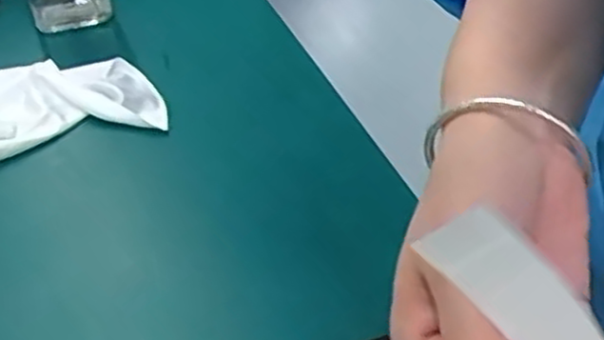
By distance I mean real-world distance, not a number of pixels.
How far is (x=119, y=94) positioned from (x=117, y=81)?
1.05 inches

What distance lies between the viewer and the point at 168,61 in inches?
20.60

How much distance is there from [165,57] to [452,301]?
0.334 meters

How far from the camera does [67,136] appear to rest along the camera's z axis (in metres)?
0.469

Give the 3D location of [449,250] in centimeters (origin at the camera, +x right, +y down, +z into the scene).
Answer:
(4.3, 2.4, 22.1)

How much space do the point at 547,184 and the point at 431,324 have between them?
68 millimetres

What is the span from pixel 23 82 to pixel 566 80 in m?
0.331

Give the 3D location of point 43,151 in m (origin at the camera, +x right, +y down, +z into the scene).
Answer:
(-0.154, -0.011, 0.463)

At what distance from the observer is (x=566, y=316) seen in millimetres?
216

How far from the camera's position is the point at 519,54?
0.298 metres

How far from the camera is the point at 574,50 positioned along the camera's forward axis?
311mm

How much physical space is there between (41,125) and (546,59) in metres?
0.302

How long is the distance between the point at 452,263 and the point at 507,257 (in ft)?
0.053

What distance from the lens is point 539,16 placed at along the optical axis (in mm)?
307

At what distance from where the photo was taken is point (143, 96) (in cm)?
48.8

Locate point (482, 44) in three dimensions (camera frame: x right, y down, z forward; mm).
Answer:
(75, -52, 306)

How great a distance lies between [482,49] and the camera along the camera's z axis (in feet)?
1.000

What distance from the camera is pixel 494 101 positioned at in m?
0.276
